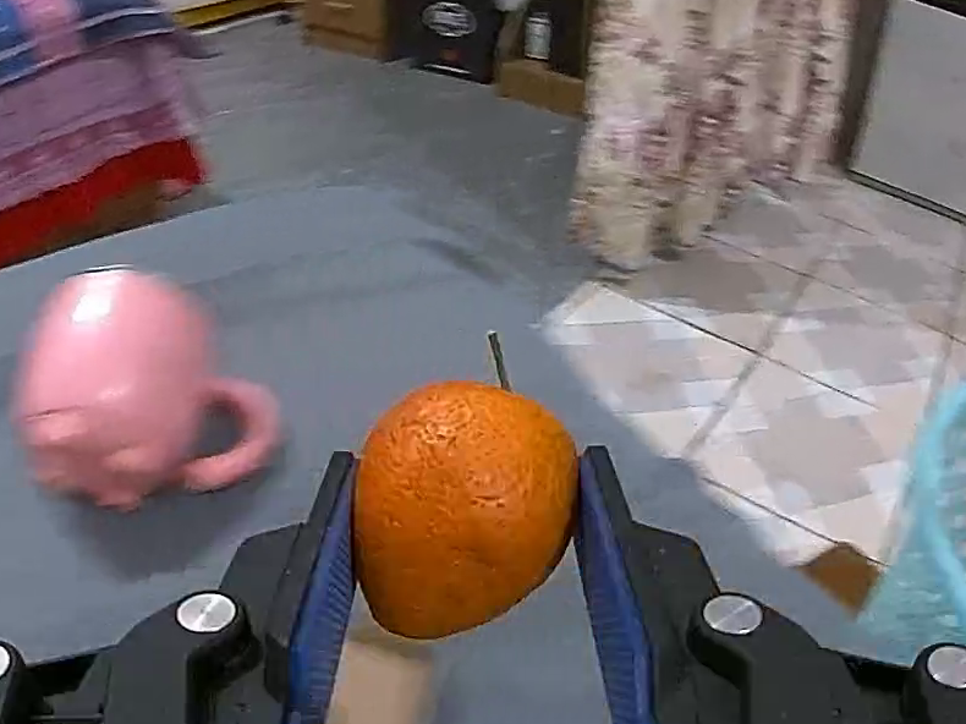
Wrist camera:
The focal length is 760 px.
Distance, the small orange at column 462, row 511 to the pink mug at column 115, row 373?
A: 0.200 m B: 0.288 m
A

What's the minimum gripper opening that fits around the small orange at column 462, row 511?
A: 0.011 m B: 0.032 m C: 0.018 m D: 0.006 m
B

